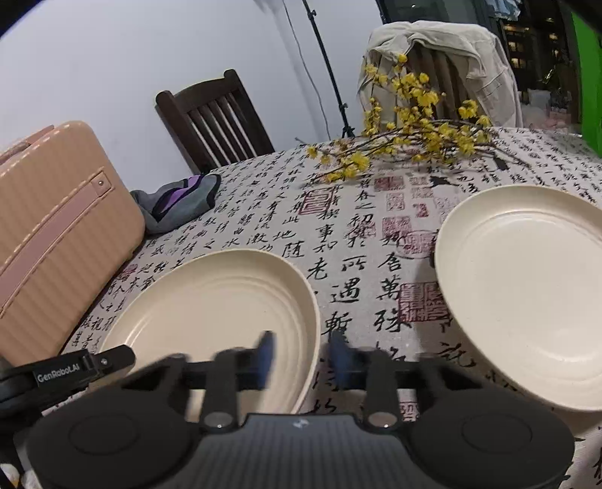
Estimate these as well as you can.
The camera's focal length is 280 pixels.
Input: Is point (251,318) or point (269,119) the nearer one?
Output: point (251,318)
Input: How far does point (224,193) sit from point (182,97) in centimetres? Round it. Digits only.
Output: 44
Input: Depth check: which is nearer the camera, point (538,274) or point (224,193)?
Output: point (538,274)
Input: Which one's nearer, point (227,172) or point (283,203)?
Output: point (283,203)
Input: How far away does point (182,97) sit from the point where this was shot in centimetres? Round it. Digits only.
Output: 61
